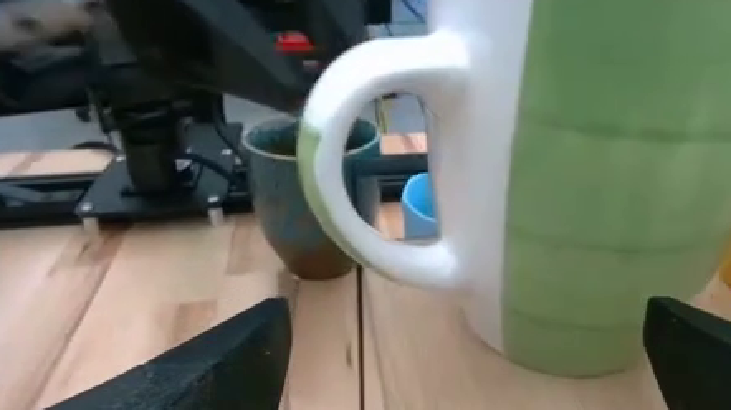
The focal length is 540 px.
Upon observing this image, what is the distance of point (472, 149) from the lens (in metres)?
0.117

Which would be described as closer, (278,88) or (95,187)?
(278,88)

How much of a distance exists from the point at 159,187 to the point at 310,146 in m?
0.437

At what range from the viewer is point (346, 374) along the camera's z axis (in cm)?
34.2

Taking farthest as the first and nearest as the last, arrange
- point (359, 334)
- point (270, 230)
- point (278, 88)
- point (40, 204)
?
point (40, 204) > point (270, 230) > point (359, 334) > point (278, 88)

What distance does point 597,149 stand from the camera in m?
0.101

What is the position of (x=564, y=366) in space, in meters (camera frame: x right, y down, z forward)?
(0.054, 0.044, 0.140)

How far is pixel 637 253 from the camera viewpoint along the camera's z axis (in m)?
0.112

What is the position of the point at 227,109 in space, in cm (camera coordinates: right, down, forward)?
(-14.3, -10.0, 59.1)

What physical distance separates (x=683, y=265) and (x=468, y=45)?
0.070 meters

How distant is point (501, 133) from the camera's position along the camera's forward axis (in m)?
0.109

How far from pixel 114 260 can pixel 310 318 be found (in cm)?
18.6

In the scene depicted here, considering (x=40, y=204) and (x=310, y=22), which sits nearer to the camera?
(x=310, y=22)

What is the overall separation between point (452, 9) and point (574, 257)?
60 mm

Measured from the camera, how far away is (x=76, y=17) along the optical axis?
0.193m

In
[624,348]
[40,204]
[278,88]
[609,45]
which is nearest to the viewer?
[609,45]

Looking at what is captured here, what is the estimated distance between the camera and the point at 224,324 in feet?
0.307

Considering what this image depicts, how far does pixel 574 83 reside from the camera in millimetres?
96

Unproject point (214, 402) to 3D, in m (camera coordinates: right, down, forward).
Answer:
(-0.021, 0.028, 0.076)

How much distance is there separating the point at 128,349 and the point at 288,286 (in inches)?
4.56

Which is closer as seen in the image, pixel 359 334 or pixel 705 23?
pixel 705 23

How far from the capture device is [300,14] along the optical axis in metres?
0.205

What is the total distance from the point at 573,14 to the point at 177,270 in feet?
1.359
